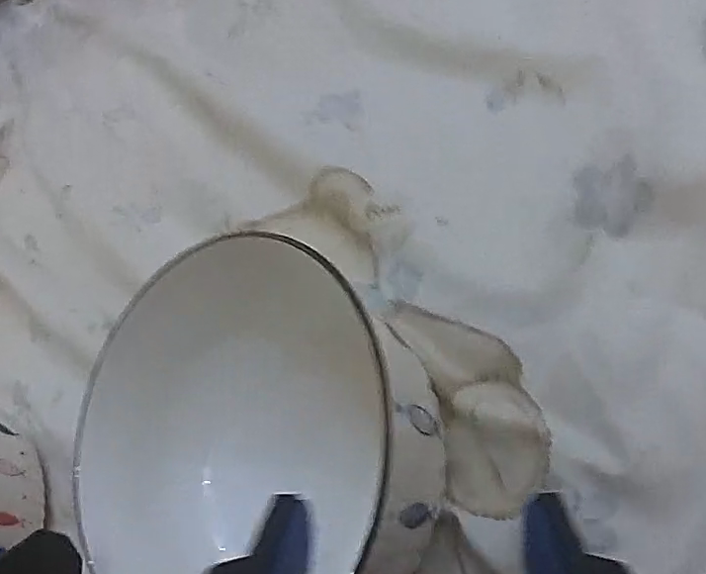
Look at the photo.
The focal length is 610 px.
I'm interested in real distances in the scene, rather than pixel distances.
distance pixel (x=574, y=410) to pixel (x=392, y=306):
6.1 centimetres
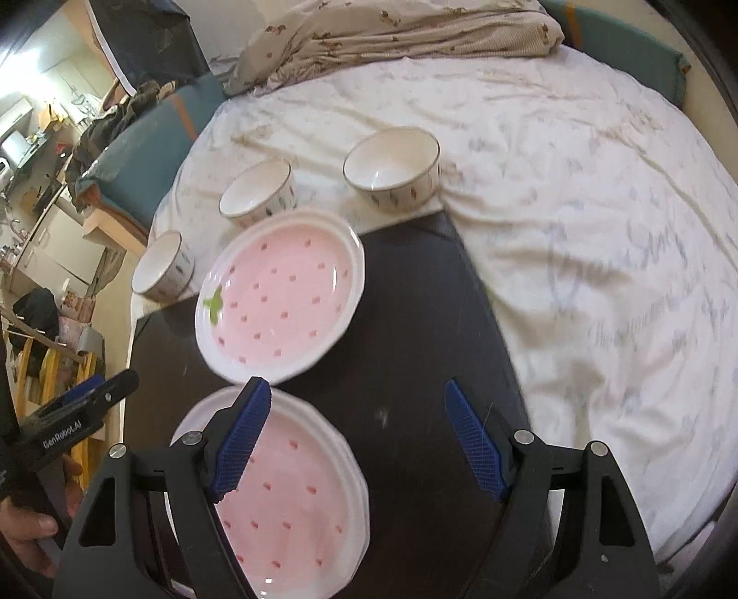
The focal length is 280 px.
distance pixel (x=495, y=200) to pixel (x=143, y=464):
31.9 centimetres
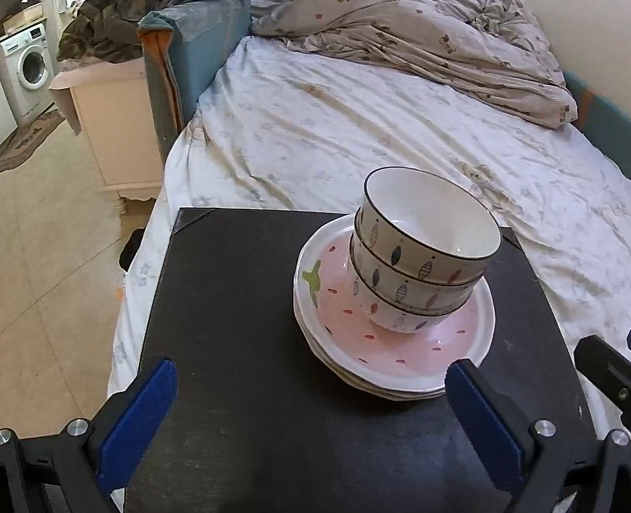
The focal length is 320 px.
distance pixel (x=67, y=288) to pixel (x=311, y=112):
86.1 centimetres
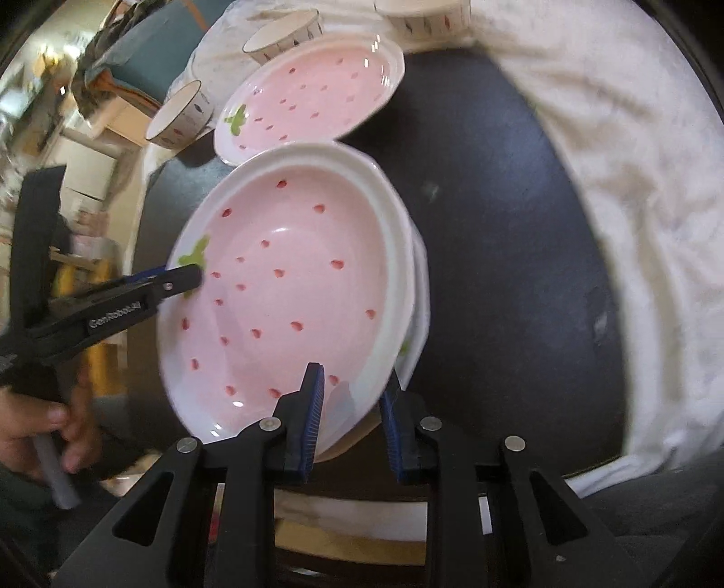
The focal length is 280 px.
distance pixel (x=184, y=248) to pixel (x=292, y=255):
9.1 centimetres
